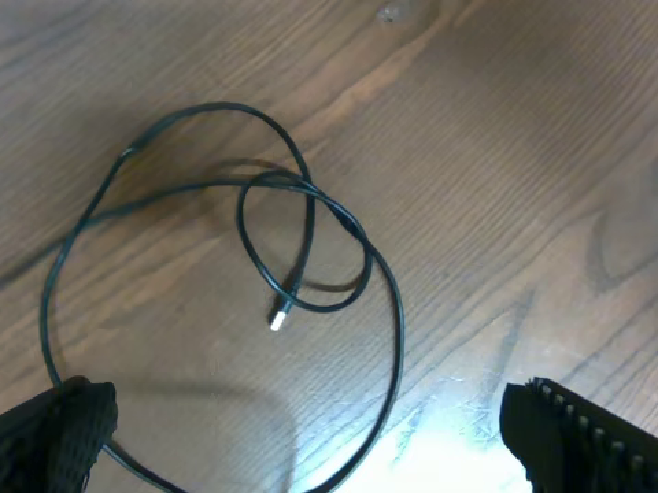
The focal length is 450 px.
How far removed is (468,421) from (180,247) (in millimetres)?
234

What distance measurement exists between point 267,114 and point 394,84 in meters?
0.10

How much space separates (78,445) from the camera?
88 millimetres

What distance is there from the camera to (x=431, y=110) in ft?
1.12

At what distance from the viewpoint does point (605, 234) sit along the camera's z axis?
1.106 ft

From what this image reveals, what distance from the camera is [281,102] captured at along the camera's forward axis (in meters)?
0.34

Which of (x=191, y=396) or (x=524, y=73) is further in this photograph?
(x=524, y=73)

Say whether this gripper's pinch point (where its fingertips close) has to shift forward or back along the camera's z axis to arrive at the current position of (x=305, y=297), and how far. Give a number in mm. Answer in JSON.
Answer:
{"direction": "forward", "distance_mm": 219}

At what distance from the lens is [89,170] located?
12.49 inches

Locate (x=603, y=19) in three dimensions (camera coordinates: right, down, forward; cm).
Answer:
(22.1, -18.3, 36.5)

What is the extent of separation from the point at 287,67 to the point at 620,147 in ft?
0.86

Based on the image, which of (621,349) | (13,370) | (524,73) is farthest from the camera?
(524,73)

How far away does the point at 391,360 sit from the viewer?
1.023ft

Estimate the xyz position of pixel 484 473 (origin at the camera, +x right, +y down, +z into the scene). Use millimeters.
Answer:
(105, 154, 305)

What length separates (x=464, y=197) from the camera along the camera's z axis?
33.4cm

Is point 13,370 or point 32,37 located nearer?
point 13,370

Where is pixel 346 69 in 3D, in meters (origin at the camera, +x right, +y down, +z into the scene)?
(0.013, -0.137, 0.343)

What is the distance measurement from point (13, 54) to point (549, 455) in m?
0.42

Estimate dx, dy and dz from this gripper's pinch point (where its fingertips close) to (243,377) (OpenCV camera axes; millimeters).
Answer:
(-54, 56, 208)

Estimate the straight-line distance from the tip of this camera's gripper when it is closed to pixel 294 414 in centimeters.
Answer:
22.2

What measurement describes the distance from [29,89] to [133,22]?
0.09m

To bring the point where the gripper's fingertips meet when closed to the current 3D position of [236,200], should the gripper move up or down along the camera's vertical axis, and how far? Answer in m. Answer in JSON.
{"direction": "up", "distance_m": 0.067}

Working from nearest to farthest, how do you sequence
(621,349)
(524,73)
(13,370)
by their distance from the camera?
(13,370) < (621,349) < (524,73)

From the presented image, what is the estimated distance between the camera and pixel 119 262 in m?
0.31

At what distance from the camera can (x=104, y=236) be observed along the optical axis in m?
0.31

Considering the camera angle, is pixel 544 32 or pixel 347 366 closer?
pixel 347 366

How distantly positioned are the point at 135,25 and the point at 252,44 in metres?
0.09
